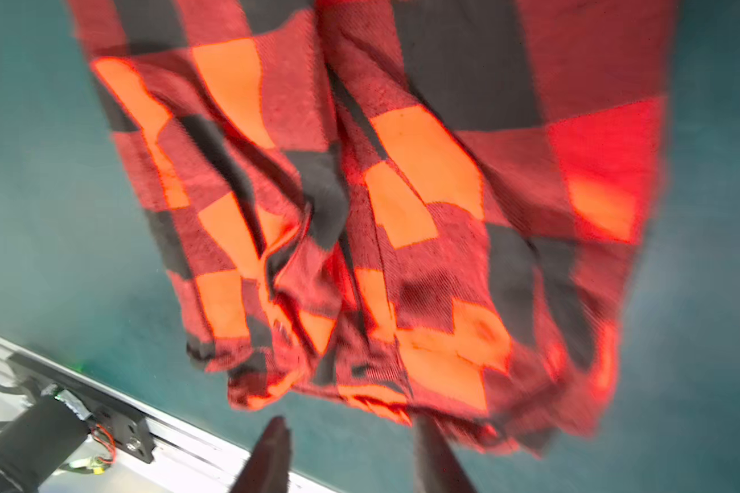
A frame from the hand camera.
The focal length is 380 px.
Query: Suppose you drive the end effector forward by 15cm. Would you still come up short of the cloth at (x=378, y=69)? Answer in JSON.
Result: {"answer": false}
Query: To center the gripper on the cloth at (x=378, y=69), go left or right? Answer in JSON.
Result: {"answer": "right"}
